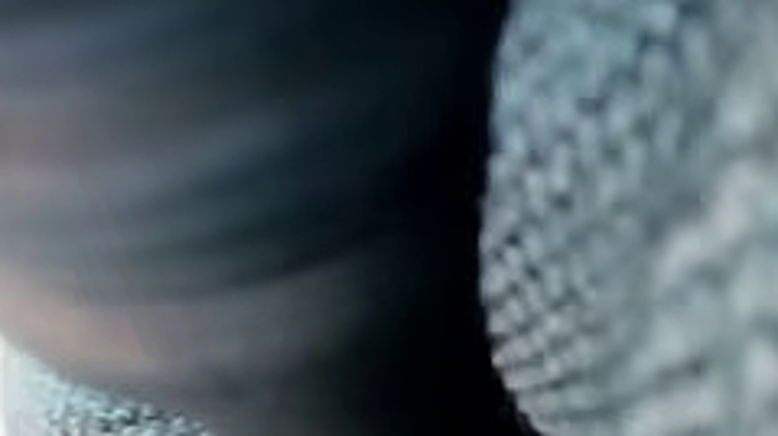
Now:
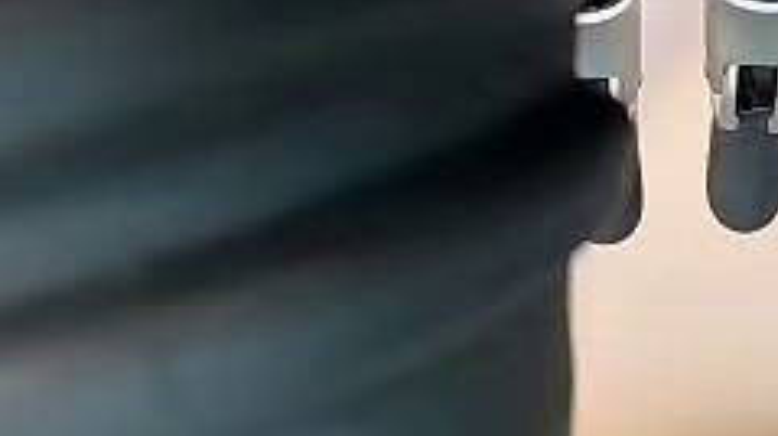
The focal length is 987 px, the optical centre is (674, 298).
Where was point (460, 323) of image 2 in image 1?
on the gripper
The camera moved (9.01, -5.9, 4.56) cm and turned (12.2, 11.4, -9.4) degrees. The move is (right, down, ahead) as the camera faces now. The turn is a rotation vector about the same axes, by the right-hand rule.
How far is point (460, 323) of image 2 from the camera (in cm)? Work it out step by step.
Match in image 1: it moves with the camera, so can't triangulate
Depth by eye ≈ 6.1 cm
